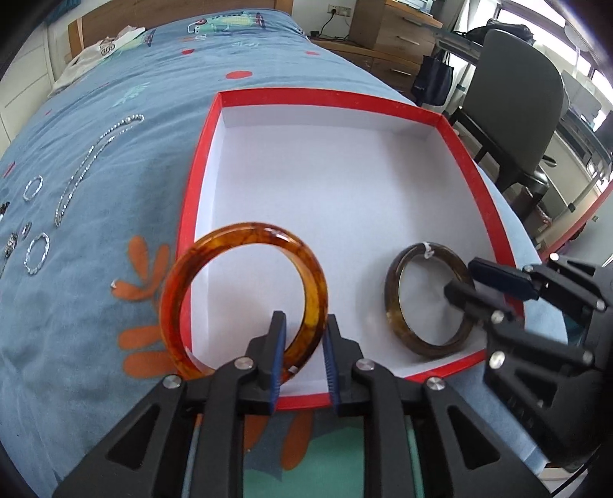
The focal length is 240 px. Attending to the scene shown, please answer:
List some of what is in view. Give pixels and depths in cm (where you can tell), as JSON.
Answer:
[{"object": "silver chain", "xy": [91, 161]}, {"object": "blue bedspread", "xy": [95, 287]}, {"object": "amber bangle", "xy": [245, 299]}, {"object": "red box", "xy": [474, 176], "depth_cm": 14.5}]

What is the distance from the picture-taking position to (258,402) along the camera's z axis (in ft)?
0.21

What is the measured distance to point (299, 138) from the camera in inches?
7.11

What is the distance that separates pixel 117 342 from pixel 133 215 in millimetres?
88

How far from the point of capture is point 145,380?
9.0cm

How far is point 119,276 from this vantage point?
11.2 cm

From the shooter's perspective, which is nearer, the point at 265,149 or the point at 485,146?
the point at 265,149

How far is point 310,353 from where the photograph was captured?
0.10m

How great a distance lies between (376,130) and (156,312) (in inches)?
8.91

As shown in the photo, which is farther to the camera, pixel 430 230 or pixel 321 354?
pixel 430 230

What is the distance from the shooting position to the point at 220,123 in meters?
0.16

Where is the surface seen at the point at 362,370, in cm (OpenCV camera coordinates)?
(2.1, 3.9, 7.4)

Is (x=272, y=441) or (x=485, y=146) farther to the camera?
(x=485, y=146)

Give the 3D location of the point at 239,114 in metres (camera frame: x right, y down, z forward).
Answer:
(-0.053, -0.119, 0.165)

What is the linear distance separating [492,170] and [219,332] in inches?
72.12

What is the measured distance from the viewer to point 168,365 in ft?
0.32

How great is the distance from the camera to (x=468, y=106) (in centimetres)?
60.1

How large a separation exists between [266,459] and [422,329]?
11.3 centimetres
